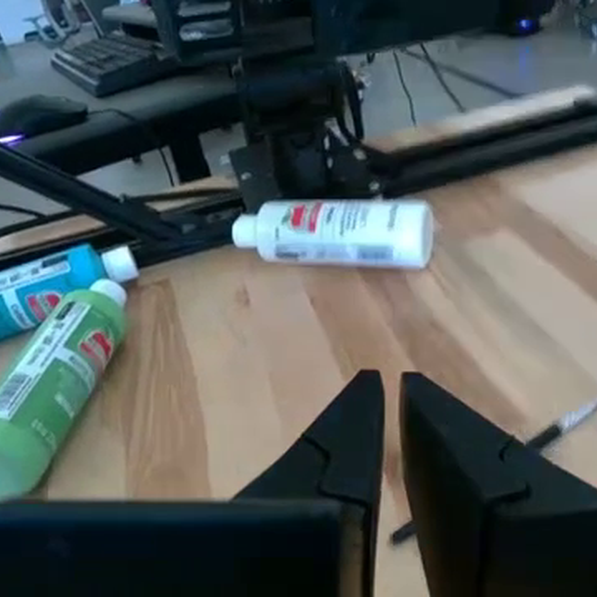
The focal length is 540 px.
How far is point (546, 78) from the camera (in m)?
3.432
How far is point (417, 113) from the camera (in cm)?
326.0
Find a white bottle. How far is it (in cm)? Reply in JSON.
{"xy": [339, 232], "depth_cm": 41.0}
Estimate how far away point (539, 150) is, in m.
0.545
